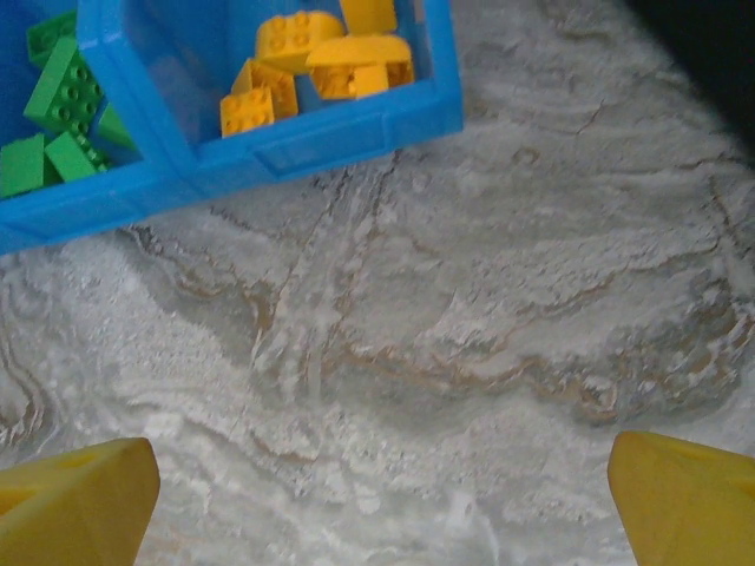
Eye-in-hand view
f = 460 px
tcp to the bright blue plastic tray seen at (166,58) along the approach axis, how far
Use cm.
19.5
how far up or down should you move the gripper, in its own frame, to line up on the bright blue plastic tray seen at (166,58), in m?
up by 0.077
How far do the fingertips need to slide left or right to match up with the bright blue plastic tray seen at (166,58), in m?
left by 0.110
